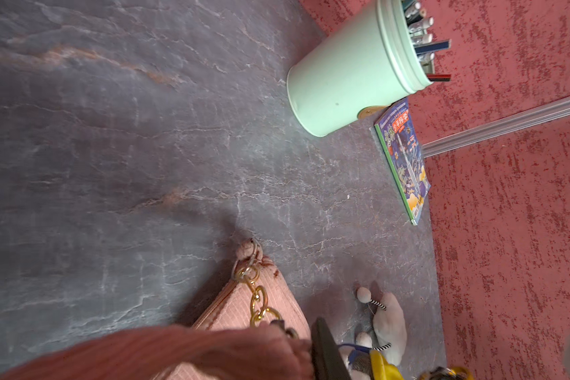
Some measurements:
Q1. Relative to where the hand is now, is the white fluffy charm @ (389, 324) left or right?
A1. Right.

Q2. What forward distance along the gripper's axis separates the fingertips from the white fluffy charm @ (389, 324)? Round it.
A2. 7in.

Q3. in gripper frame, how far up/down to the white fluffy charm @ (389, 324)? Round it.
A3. Down by 9in.

